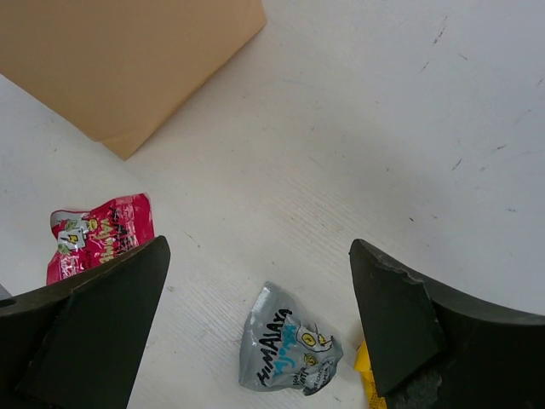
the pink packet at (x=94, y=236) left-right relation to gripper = Left.
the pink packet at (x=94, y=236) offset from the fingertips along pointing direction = 9.7 cm.
